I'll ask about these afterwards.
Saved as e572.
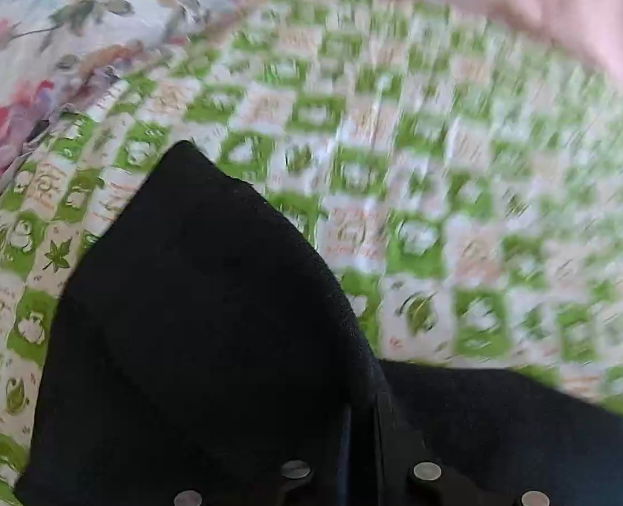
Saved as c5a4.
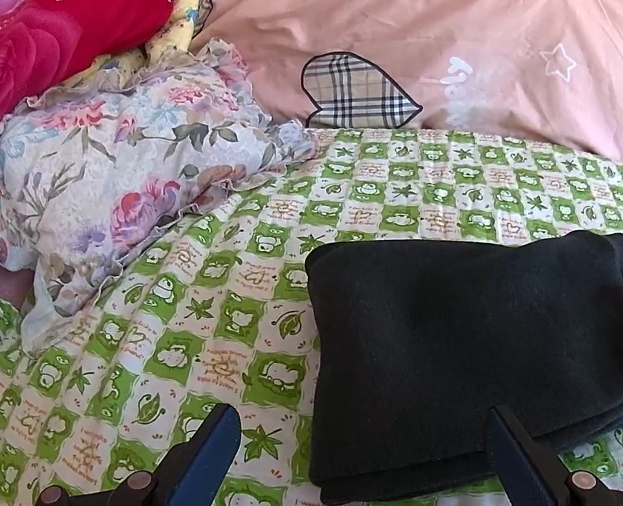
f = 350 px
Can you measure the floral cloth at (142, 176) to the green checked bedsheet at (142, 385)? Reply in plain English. ~23.2 centimeters
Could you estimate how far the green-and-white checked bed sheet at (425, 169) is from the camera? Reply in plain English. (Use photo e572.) Somewhere near 23.7 centimeters.
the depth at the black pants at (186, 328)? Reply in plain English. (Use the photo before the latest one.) The black pants at (186, 328) sits about 15.4 centimeters away.
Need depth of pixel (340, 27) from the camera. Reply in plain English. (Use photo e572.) It's about 29.6 centimeters away.
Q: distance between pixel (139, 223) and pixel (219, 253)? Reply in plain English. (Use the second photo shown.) They're about 10.8 centimeters apart.
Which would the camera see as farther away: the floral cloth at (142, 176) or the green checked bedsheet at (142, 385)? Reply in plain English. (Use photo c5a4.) The floral cloth is the farther one.
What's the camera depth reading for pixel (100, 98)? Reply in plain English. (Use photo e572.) The camera is 24.9 centimeters from pixel (100, 98).
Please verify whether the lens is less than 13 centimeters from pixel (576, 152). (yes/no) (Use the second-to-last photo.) no
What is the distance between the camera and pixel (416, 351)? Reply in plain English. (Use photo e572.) Close to 18.0 centimeters.
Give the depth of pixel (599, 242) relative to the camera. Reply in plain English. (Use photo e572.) Pixel (599, 242) sits about 22.9 centimeters away.
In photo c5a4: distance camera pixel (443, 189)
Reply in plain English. I'd estimate 37.4 centimeters.
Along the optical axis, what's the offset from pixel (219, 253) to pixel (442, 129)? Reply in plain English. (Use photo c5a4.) Pixel (442, 129) sits 15.0 centimeters further back.
